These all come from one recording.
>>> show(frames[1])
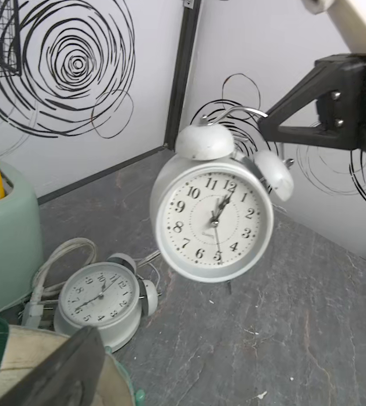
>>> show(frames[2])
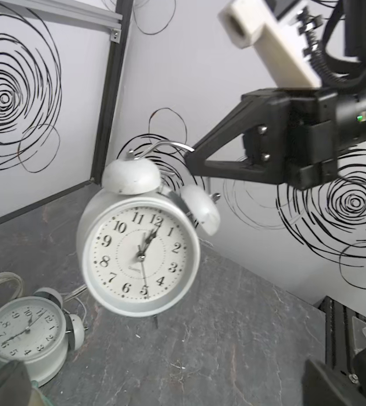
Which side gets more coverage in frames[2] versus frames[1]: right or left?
Right.
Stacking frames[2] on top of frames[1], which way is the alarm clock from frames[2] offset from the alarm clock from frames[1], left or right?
Left.
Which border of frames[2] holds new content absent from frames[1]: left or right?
Right.
